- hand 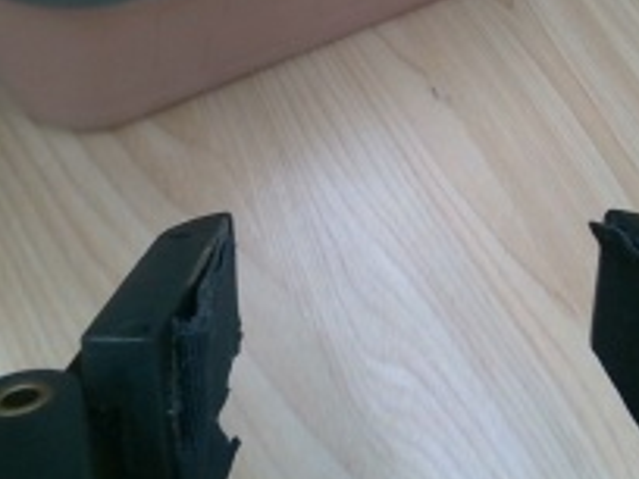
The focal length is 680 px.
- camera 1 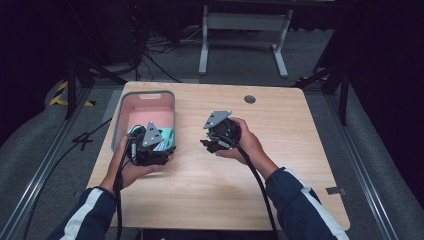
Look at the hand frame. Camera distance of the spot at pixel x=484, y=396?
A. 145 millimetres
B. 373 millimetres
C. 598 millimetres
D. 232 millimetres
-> D
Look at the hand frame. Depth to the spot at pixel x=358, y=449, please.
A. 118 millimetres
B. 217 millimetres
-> B
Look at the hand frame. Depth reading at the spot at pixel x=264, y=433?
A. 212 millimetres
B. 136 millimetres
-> A
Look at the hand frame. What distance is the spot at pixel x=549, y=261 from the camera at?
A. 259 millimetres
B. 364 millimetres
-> A
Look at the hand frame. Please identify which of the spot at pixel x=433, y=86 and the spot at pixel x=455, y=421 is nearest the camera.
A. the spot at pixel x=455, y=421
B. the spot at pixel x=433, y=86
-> A
